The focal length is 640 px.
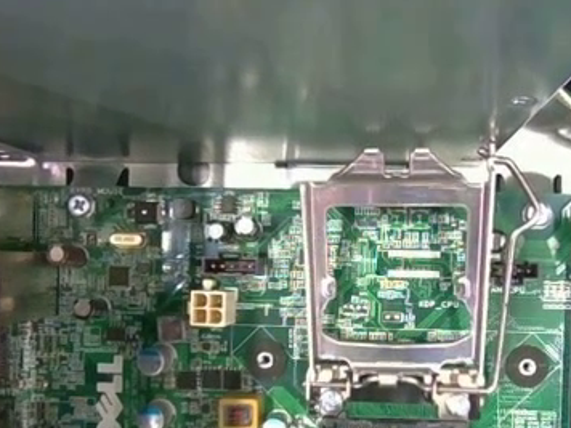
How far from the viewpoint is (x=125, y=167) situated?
0.20 metres

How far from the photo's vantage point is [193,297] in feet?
0.58

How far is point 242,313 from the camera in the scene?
0.18m

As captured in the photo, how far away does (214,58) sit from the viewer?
0.326ft

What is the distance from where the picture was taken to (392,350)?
0.17 meters

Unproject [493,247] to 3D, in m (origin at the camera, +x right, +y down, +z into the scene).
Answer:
(0.057, 0.009, 0.171)

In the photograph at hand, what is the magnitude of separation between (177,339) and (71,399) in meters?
0.04

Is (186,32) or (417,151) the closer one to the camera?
(186,32)

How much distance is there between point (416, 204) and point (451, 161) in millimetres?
17

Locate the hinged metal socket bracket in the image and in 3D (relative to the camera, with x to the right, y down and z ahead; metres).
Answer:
(396, 281), at (0.032, 0.019, 0.179)

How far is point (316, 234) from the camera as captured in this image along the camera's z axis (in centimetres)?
17.3

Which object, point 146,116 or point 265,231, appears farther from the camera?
point 265,231

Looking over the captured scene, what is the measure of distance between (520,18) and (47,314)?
15.7 centimetres

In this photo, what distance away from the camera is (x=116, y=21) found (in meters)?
0.09

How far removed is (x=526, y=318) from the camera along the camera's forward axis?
0.17 meters

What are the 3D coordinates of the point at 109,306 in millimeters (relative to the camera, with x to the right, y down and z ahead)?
(-51, 28, 191)

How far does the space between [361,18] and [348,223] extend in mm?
106

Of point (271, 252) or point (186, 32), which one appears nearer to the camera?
point (186, 32)
